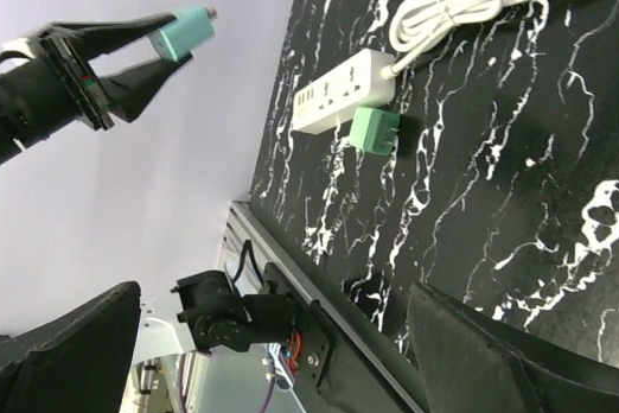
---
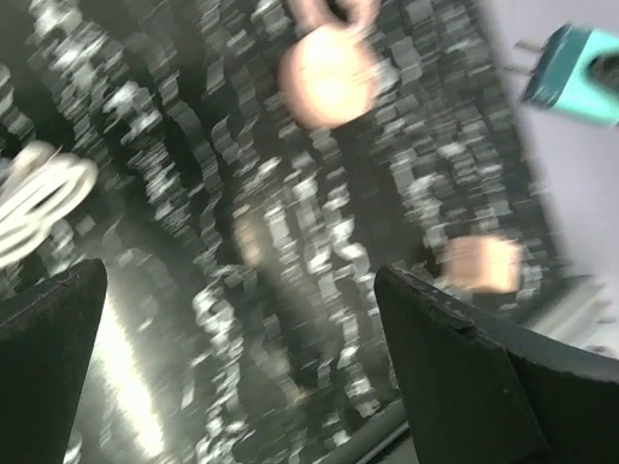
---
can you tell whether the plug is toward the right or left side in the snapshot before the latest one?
left
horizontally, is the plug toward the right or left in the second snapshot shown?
right
